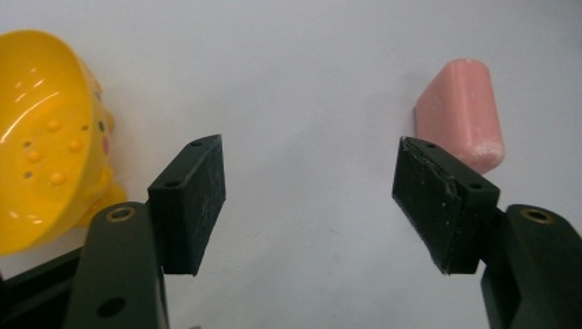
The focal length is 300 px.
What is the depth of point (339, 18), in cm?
27.4
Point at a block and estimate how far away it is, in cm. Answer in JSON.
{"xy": [461, 113], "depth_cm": 17.7}
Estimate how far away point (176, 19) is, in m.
0.257
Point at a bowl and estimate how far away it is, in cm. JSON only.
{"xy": [48, 137], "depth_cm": 17.7}
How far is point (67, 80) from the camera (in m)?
0.180
